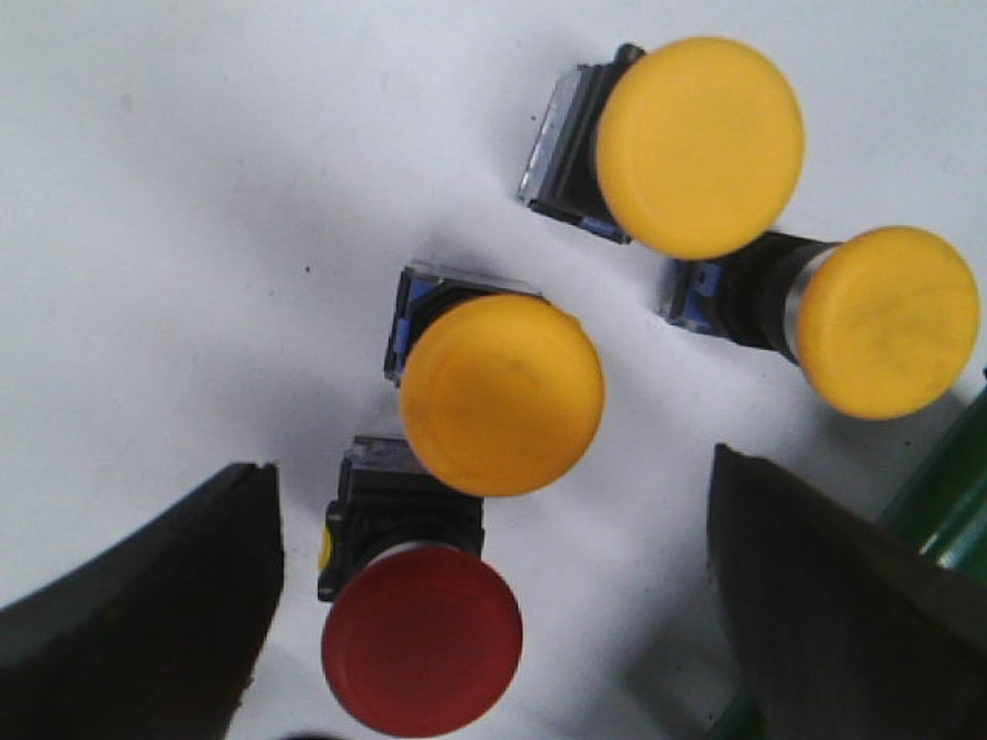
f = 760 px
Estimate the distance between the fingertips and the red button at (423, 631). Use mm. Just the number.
38
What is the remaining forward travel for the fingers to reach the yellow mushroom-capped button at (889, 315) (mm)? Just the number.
42
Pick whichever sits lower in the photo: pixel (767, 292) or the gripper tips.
The gripper tips
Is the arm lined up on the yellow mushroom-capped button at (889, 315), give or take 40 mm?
Nope
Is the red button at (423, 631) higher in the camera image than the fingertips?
Nope
